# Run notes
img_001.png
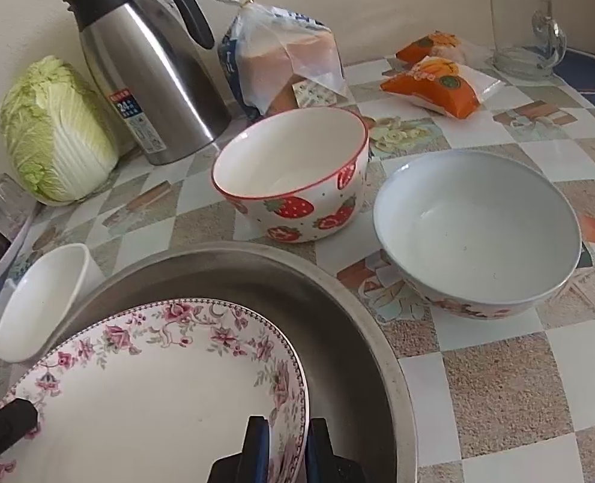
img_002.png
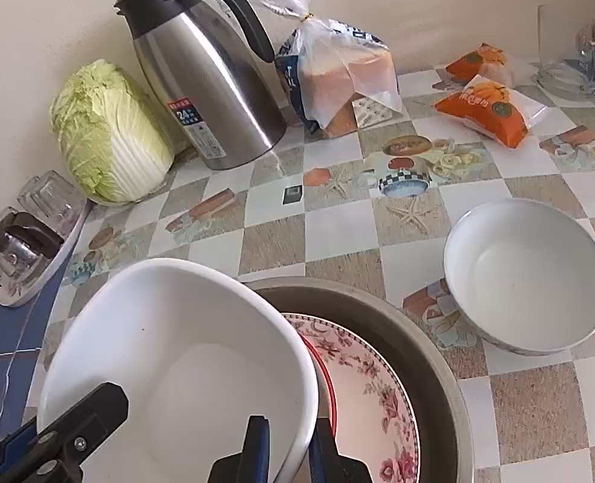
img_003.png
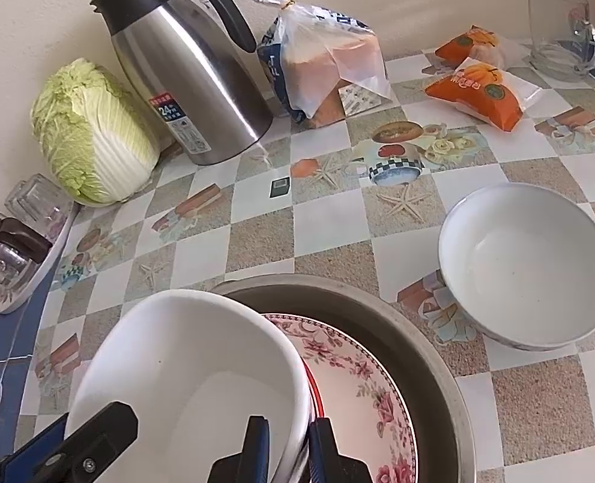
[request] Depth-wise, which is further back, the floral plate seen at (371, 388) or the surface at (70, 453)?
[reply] floral plate seen at (371, 388)
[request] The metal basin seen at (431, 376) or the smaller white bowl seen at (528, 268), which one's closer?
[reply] metal basin
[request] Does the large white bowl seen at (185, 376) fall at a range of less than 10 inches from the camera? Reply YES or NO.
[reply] YES
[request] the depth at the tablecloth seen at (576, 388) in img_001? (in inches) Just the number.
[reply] 5.8
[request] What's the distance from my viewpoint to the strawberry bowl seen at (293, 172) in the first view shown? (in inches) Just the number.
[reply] 12.4
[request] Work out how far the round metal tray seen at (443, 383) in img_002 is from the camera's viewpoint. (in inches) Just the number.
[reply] 6.5
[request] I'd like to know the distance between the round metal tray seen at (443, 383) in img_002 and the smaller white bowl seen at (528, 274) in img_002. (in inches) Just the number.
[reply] 4.7
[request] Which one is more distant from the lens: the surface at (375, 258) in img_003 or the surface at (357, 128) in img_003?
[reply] surface at (357, 128) in img_003
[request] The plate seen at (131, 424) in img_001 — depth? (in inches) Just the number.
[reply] 6.5
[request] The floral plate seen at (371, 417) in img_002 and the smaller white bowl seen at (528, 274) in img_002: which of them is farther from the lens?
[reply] smaller white bowl
